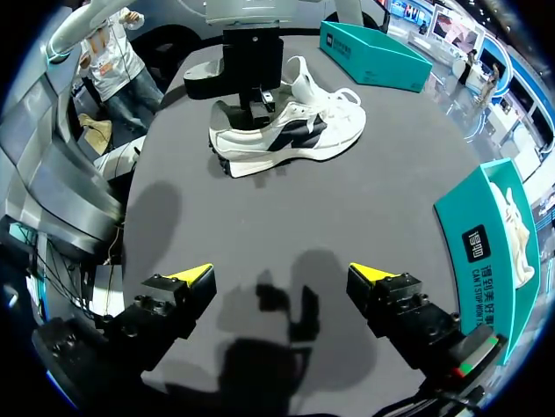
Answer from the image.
Need depth of the worktop at x=374, y=201 from the camera.
=> That's 0.282 m.
How far back from the lens is the spot at x=285, y=264?
=> Approximately 0.251 m.
Could you work out the distance between the spot at x=261, y=164 and the worktop at x=374, y=201?
=> Around 0.200 m, point to point.
The spot at x=285, y=264 is how far from the spot at x=358, y=81?
=> Just about 0.539 m.
For this image, determine the depth of the spot at x=380, y=301.
=> That's 0.068 m.
Let me know the depth of the spot at x=426, y=134.
=> Estimated at 0.347 m.
If I'm looking through this camera, how far away is the spot at x=266, y=161?
=> It's roughly 0.304 m from the lens.
Need depth of the spot at x=418, y=106 from the camera.
=> Looks like 0.397 m.
